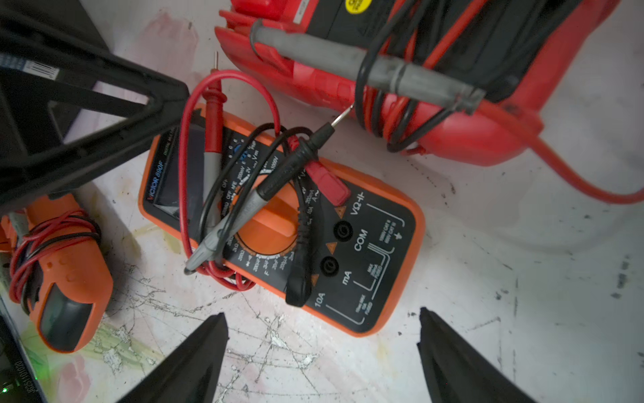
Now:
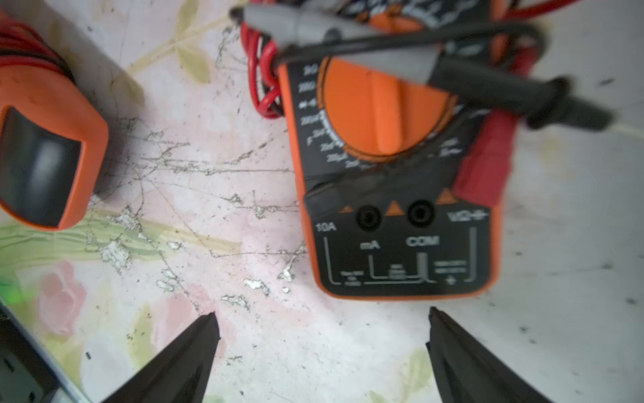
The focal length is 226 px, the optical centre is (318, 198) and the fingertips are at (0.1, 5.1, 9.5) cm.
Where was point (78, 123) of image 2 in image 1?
[93, 289]
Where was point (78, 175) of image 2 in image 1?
[89, 322]
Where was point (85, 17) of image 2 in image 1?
[112, 194]
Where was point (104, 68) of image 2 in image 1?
[119, 228]
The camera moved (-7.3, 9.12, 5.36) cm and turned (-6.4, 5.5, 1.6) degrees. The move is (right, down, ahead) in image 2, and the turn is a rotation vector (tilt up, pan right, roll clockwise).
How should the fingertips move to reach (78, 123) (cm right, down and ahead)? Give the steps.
Match in image 1: (93, 289)
Lens distortion: small, but non-square pixels can throw off triangulation
Estimated depth ≈ 11.8 cm
Right of the camera ≈ -12.6 cm
Down from the camera ≈ -3.7 cm
From the fingertips = (right, down, depth) − fingertips = (-12.6, -3.7, 11.8) − (0.1, 5.1, 9.5) = (-12.7, -8.8, 2.3) cm
If I closed now, would that point be between the fingertips? no
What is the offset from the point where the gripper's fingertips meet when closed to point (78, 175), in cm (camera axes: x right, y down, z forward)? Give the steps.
Match in image 1: (89, 322)
Lens distortion: small, but non-square pixels can throw off triangulation
Estimated depth ≈ 12.5 cm
Right of the camera = (x − centre x) × depth ÷ focal length = (78 − 318) × 12.5 ÷ 226 = -13.3 cm
Down from the camera = (y − centre y) × depth ÷ focal length = (175 − 198) × 12.5 ÷ 226 = -1.3 cm
From the fingertips = (right, down, depth) − fingertips = (-13.3, -1.3, 12.5) − (0.1, 5.1, 9.5) = (-13.4, -6.4, 3.0) cm
If I closed now, would that point be between the fingertips? no
